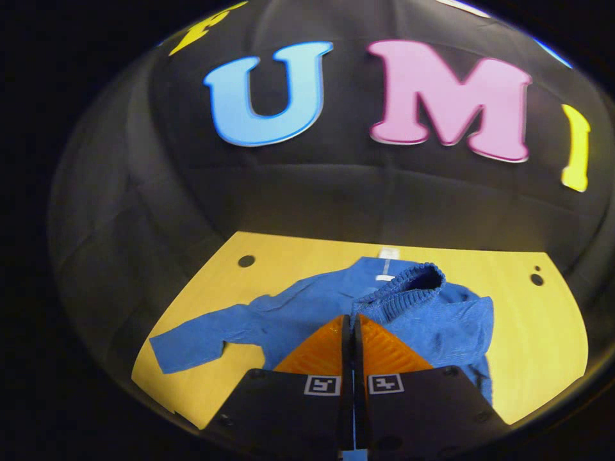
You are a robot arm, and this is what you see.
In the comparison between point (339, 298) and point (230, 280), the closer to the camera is point (339, 298).
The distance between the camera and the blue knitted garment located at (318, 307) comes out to 40.5cm.
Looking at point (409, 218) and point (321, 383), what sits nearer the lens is point (321, 383).
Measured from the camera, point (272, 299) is 43.3cm away.
